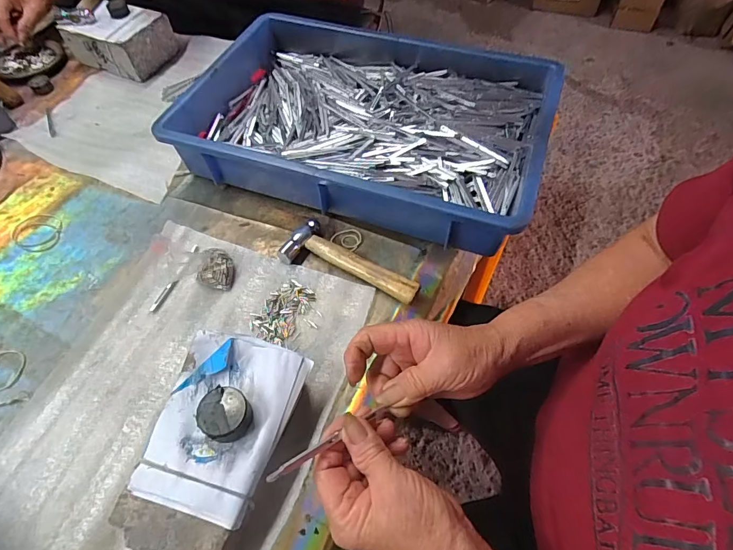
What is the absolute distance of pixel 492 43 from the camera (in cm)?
150.6

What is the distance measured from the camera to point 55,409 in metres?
0.359

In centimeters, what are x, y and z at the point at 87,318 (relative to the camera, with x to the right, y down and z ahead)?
(-28.9, 4.5, 42.1)

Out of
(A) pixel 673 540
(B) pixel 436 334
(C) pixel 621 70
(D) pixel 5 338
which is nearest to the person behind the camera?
(A) pixel 673 540

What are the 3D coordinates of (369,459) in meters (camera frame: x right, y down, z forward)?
(0.002, 0.118, 0.264)

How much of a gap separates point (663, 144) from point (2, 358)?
60.01 inches

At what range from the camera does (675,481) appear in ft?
0.682

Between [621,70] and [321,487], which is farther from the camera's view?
[621,70]

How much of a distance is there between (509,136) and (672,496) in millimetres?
399

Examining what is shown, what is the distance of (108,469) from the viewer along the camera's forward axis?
0.333 m

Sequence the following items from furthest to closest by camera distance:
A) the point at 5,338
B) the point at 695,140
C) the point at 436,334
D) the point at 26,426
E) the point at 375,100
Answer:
the point at 695,140 → the point at 375,100 → the point at 5,338 → the point at 26,426 → the point at 436,334

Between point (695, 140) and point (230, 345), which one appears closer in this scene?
point (230, 345)

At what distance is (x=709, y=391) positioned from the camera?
0.675 ft

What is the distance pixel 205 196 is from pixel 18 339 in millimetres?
247

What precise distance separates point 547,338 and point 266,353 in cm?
23.0

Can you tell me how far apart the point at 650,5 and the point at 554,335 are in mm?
1616

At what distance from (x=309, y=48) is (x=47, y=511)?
61.8 cm

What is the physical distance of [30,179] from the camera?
0.531 meters

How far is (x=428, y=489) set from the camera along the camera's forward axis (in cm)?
25.2

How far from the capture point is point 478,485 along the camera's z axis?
0.808 meters

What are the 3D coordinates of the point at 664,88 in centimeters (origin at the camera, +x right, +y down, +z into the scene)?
(91.9, -57.5, 131.6)

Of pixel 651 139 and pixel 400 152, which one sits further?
pixel 651 139

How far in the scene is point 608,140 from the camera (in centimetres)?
124.2
